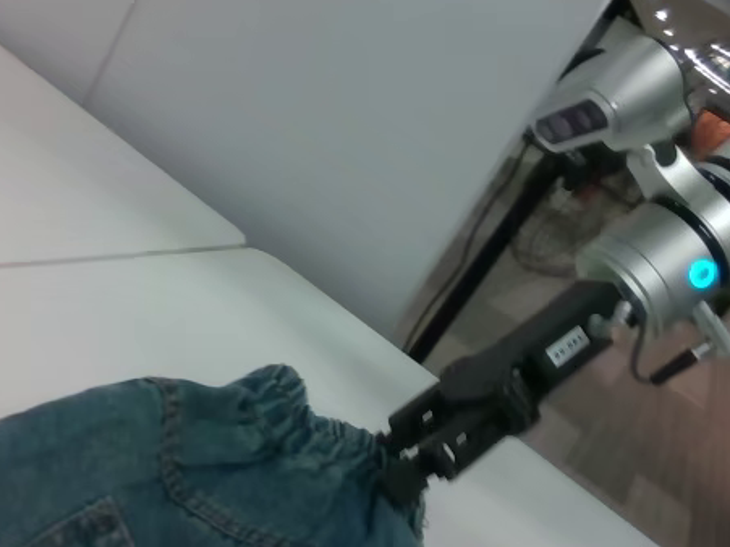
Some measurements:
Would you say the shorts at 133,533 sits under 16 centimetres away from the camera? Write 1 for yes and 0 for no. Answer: 0
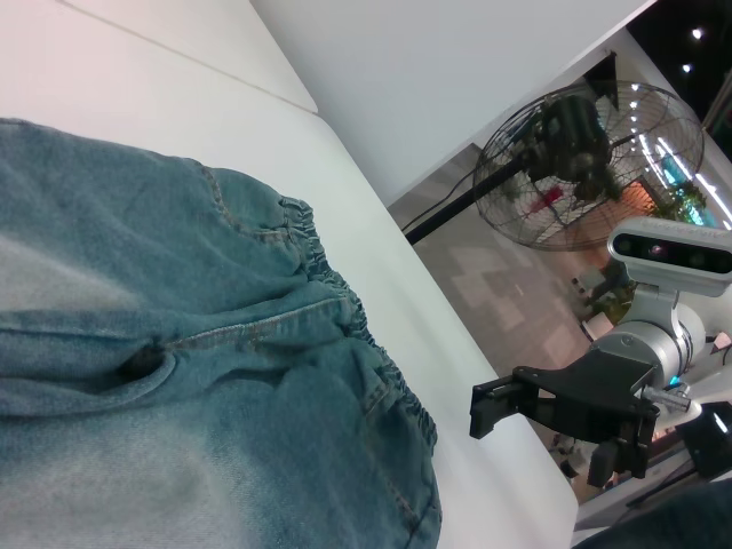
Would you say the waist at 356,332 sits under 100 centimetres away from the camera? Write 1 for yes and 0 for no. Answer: 1
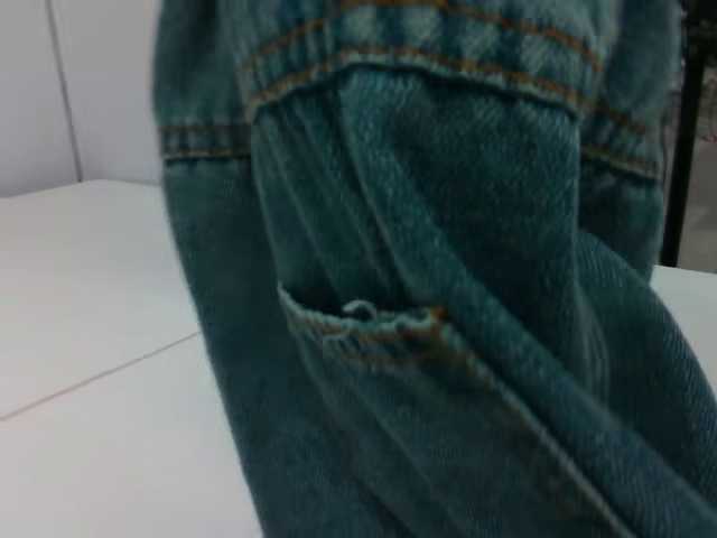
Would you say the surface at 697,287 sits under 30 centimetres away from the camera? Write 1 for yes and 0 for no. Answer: 0
